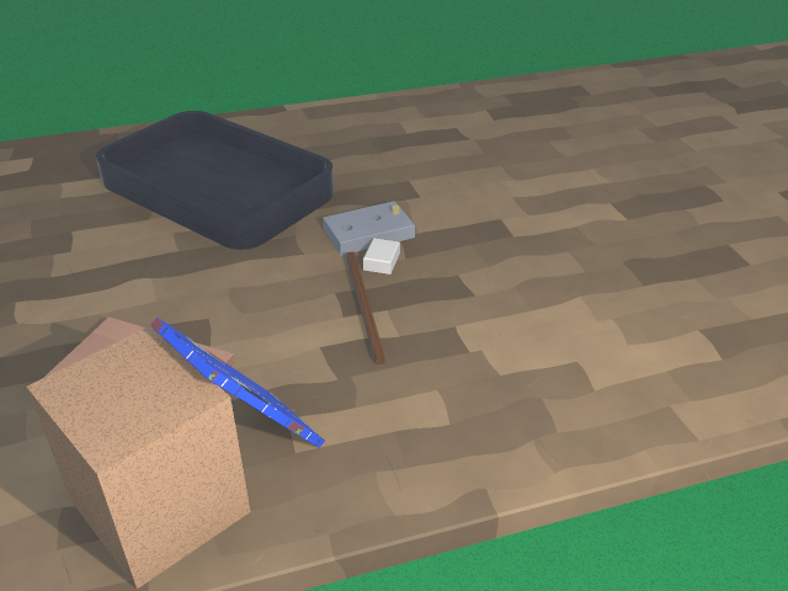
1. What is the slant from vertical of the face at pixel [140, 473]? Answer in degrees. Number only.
0
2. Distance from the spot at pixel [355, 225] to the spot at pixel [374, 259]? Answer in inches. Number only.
2.6
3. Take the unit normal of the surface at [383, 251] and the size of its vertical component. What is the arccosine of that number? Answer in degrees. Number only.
0
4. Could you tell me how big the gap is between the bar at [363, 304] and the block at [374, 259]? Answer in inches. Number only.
0.2
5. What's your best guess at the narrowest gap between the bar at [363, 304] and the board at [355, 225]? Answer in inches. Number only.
0.4
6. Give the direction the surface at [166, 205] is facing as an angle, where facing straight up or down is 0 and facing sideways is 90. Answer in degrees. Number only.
90
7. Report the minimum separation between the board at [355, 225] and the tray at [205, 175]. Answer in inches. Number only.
1.3
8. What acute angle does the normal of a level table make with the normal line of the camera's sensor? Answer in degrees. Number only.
52
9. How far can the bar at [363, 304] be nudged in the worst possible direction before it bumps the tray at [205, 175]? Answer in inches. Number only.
3.6
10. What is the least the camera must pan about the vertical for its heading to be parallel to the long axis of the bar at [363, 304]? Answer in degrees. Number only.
12
